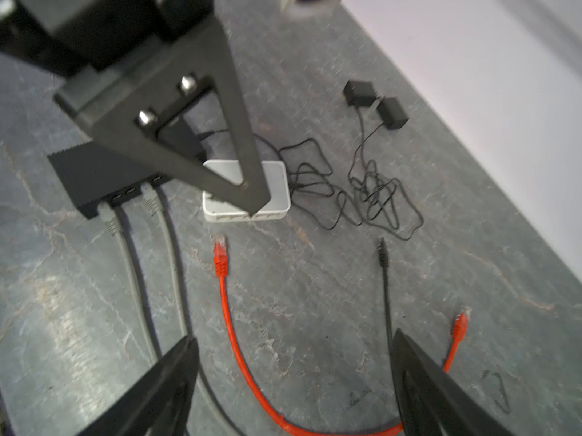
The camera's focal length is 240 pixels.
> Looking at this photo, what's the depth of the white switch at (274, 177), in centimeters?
31.6 centimeters
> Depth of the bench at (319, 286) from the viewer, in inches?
12.0 inches
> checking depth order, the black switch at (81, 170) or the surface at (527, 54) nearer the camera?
The black switch at (81, 170)
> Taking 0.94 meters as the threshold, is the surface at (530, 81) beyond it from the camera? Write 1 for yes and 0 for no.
0
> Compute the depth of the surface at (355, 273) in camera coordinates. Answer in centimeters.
32.2 centimeters
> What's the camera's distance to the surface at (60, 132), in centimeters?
28.9 centimeters
